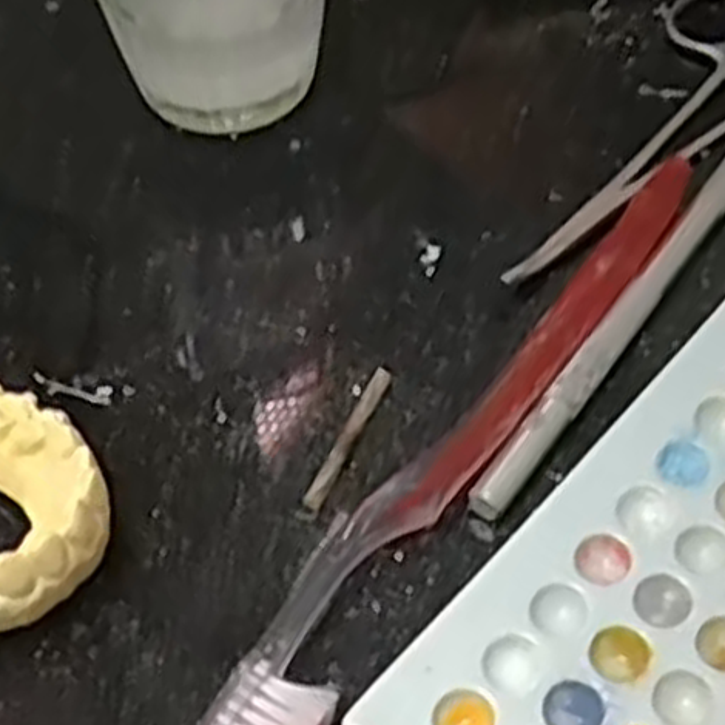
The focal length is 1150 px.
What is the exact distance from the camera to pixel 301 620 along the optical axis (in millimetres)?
209

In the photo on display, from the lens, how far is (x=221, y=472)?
237mm

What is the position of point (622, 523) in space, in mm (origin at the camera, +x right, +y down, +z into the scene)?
(49, 31, 214)

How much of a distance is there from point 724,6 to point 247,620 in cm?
21.5

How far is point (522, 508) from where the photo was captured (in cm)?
22.8

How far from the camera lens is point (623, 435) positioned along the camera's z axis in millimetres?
225

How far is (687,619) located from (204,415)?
0.354ft

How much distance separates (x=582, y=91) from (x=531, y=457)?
121 millimetres

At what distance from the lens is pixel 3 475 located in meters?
0.23

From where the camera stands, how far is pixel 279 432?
0.793 feet

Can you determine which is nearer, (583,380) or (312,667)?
(312,667)

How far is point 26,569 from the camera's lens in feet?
0.67

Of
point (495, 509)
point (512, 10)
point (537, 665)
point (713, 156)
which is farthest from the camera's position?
point (512, 10)

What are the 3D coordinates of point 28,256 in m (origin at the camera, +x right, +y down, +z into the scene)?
(-0.077, -0.023, 0.275)

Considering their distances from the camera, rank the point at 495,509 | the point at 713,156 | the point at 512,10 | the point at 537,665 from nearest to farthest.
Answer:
the point at 537,665 → the point at 495,509 → the point at 713,156 → the point at 512,10

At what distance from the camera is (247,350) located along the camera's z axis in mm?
257

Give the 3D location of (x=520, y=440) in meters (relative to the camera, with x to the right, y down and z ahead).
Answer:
(0.032, 0.016, 0.229)

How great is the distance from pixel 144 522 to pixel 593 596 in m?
0.09

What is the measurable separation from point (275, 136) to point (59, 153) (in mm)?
54

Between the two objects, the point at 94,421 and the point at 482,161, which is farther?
the point at 482,161

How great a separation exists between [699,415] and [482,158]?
0.318ft

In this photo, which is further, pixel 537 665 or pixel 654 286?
pixel 654 286

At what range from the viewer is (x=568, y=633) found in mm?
200
